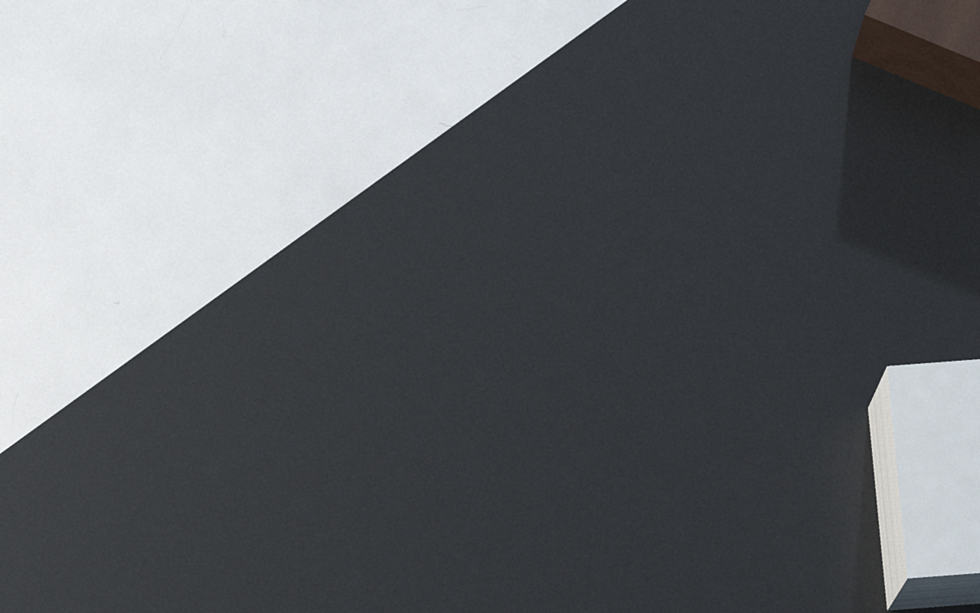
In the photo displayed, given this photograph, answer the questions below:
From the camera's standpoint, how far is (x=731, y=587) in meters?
1.06

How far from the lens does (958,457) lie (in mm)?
1018

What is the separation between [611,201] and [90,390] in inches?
5.23

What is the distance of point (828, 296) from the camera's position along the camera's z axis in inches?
42.44

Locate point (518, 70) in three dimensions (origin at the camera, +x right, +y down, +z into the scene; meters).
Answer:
(0.009, -0.072, 1.374)

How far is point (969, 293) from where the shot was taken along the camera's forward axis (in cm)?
107.8

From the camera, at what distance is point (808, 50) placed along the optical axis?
42.94 inches

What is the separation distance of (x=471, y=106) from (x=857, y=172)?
0.30 m

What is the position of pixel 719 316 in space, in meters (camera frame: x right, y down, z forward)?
(0.055, 0.002, 1.077)

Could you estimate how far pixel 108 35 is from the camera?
1.38 meters

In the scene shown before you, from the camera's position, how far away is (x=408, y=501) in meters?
1.07

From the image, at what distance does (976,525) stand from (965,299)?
81 mm

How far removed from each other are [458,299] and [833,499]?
101 millimetres

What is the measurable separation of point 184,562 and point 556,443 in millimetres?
93

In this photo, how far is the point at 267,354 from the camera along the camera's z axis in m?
1.07

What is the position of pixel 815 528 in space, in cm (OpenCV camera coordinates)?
(7.7, 5.3, 106.6)

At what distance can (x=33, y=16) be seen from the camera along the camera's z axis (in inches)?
54.23

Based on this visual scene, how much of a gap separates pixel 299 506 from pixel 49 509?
59 millimetres
